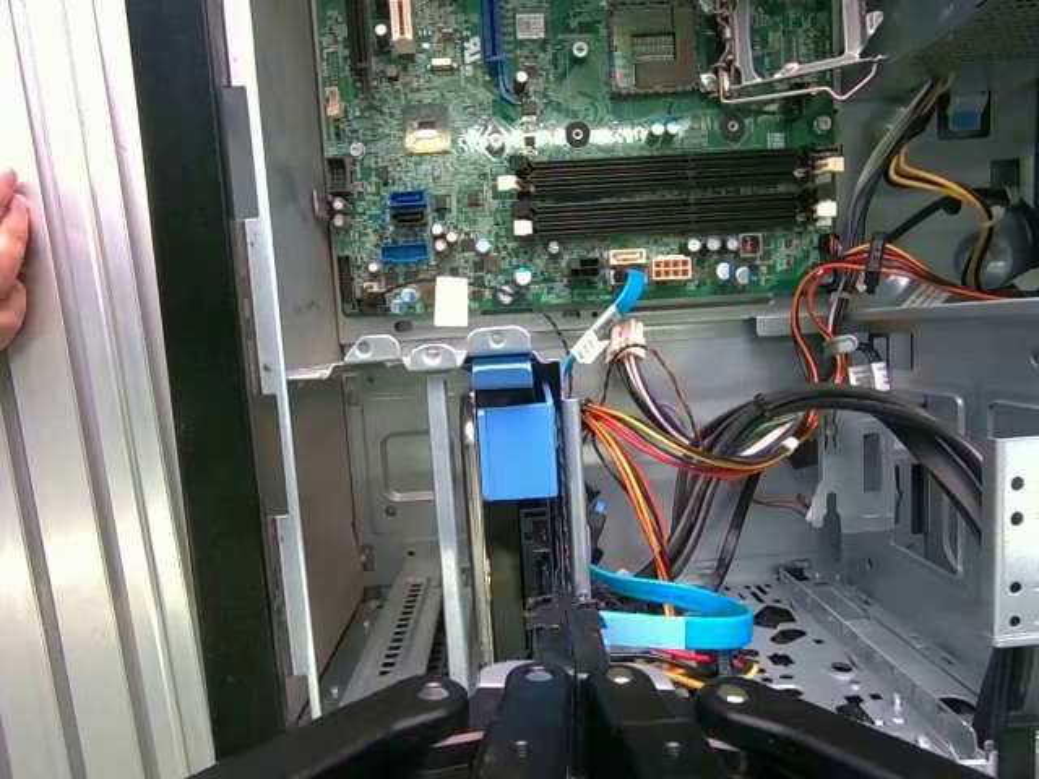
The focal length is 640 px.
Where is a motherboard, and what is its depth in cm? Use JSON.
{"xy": [531, 150], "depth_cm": 31.1}
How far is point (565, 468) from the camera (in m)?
0.19
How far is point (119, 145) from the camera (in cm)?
32.3
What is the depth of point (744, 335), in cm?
33.3
